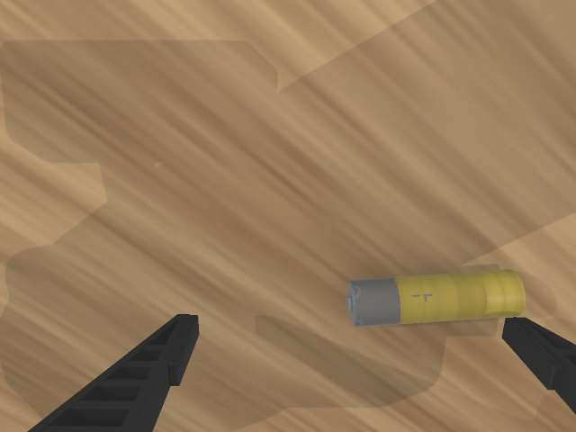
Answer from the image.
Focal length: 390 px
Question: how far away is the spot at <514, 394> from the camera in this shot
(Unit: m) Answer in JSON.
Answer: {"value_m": 0.142}

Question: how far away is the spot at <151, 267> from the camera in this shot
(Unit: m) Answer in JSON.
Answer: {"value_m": 0.125}

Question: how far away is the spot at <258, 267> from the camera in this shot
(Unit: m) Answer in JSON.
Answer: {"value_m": 0.125}

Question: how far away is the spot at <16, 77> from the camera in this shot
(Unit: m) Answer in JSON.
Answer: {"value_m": 0.108}

